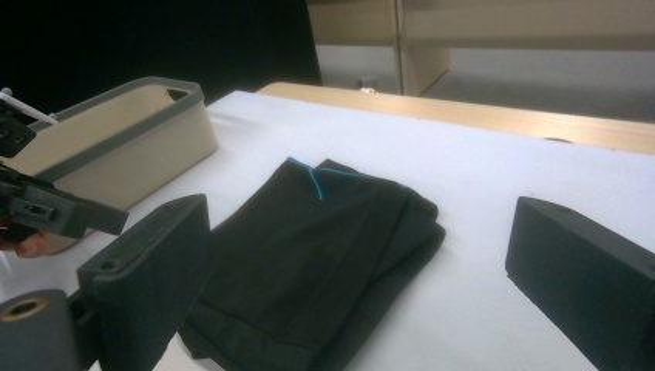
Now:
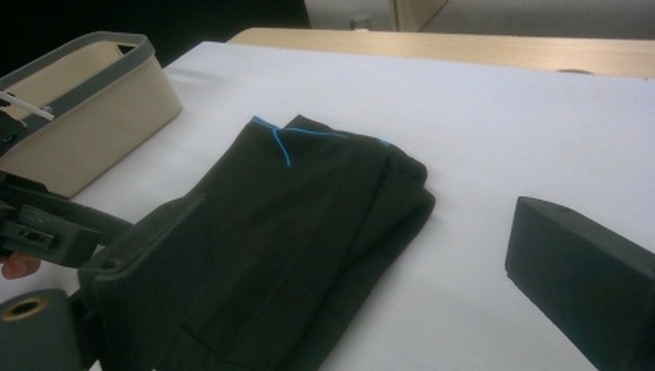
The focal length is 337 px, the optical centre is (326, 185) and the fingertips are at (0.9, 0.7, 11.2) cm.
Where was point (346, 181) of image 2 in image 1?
[373, 213]
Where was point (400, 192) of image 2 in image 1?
[417, 224]
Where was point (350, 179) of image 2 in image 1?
[377, 211]
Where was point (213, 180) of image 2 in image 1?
[253, 206]
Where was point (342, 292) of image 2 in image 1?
[370, 301]
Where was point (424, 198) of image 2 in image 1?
[436, 231]
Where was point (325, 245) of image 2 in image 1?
[356, 262]
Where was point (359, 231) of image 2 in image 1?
[384, 252]
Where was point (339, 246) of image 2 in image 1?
[367, 264]
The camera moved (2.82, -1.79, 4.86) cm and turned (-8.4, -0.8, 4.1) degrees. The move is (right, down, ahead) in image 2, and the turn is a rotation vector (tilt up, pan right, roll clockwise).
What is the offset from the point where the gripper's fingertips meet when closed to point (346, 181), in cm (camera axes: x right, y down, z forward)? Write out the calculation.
Same point in image 1: (373, 213)
Lens distortion: small
Without the rotation = (373, 213) rotated by (8.4, 0.8, -4.1) degrees = (378, 160)
Parallax in x = 378 − 346 = 32 px
Pixels from centre = 378 − 326 = 52 px
Depth = (focal length × move right − pixels from centre × move ahead) / parallax = (337 × 2.82 − 52 × 4.86) / 32 = (950.34 − 252.72) / 32 = 697.62 / 32 = 21.8 cm
Right of the camera = (x − centre x) × depth / focal length = (346 − 326) × 21.8 / 337 = 1.3 cm
Down from the camera = (y − centre y) × depth / focal length = (181 − 185) × 21.8 / 337 = -0.3 cm
From the fingertips = (right, down, depth) − fingertips = (1.3, -0.3, 21.8) − (0.9, 0.7, 11.2) = (0.4, -1.0, 10.6) cm
Between the fingers? no
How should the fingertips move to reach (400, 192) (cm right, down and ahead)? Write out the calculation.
Same point in image 1: (417, 224)
Lens distortion: small
Without the rotation = (417, 224) rotated by (8.4, 0.8, -4.1) degrees = (422, 168)
Parallax in y = 168 − 192 = -24 px
Pixels from centre = 168 − 185 = -17 px
Depth = (focal length × move down − pixels from centre × move ahead) / parallax = (337 × (-1.79) − (-17) × 4.86) / (-24) = (-603.23 − (-82.62)) / (-24) = -520.61 / (-24) = 21.7 cm
Right of the camera = (x − centre x) × depth / focal length = (400 − 326) × 21.7 / 337 = 4.8 cm
Down from the camera = (y − centre y) × depth / focal length = (192 − 185) × 21.7 / 337 = 0.5 cm
From the fingertips = (right, down, depth) − fingertips = (4.8, 0.5, 21.7) − (0.9, 0.7, 11.2) = (3.9, -0.2, 10.5) cm
Between the fingers? no
